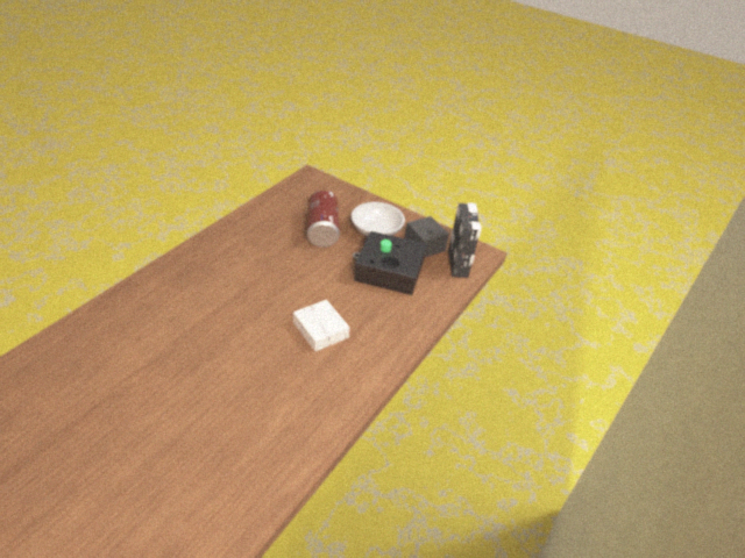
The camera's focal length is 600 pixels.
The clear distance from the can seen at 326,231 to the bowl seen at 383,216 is 3 cm.
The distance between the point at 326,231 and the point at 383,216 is 17 cm.
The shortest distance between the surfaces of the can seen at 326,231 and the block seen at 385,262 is 6 cm.
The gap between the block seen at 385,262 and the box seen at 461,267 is 5 cm.
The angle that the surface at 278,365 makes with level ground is 0 degrees.
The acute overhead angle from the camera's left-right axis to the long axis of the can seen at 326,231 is 86 degrees.
